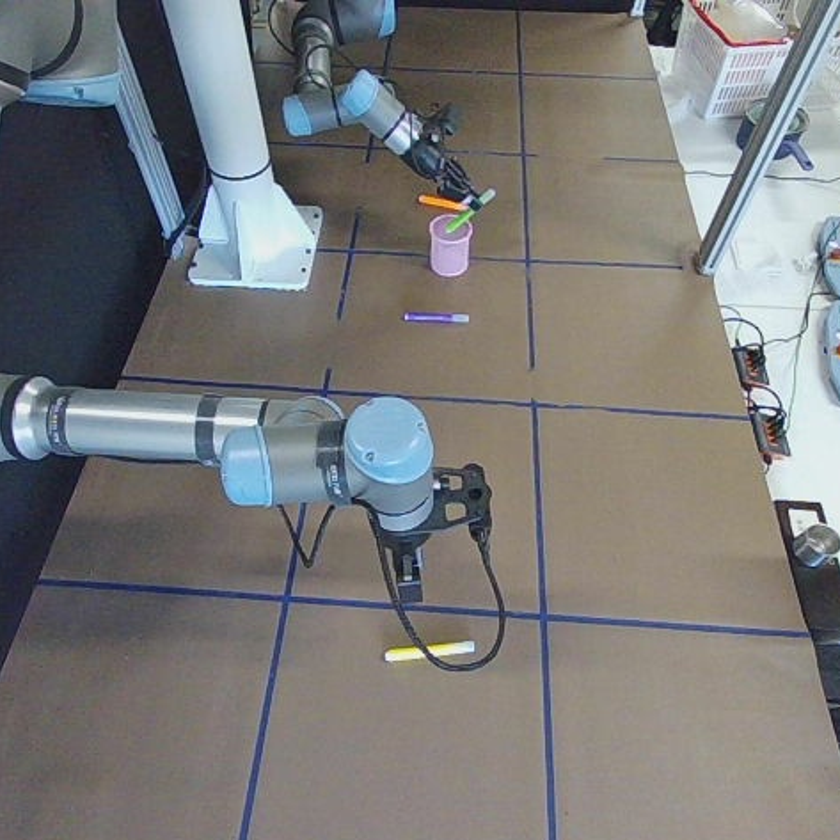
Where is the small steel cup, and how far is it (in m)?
(819, 544), 1.095 m
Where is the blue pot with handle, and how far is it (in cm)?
(791, 148), 176.7 cm
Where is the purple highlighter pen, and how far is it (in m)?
(411, 316), 1.357 m
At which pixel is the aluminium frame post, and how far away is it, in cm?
(746, 182), 124.4 cm
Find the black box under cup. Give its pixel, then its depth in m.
(826, 599), 1.062 m
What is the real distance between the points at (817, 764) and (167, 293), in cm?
139.5
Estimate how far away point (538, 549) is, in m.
1.07
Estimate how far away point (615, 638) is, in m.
0.99
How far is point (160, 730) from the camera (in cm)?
91.4
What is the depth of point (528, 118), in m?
1.79
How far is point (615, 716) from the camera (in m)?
0.93
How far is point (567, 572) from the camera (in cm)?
104.8
